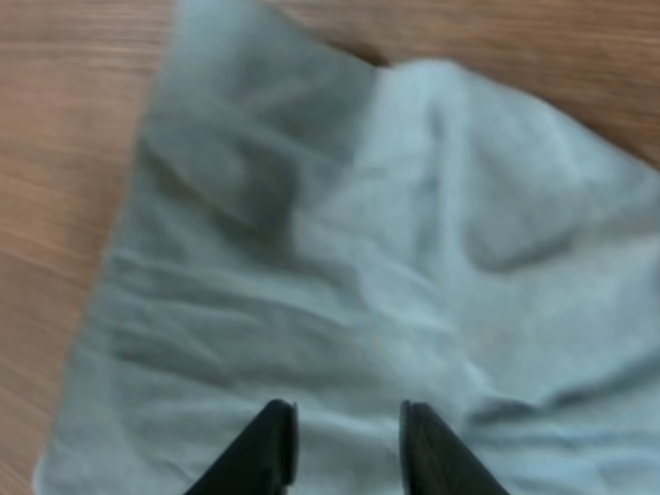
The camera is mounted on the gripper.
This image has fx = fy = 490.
The point at (138, 89) is at a depth of 20.9 centimetres.
As for the point at (656, 451) and the point at (210, 477), the farther away is the point at (656, 451).
Of the point at (624, 237) and the point at (441, 56), the one in front from the camera's view is the point at (624, 237).
From the look of it, the point at (545, 157) is 13.0 centimetres from the camera.
The point at (656, 183) has a depth from the camera of 12.3 centimetres.
The direct distance between the point at (441, 56) and the point at (138, 89) works out to 13.1 centimetres.
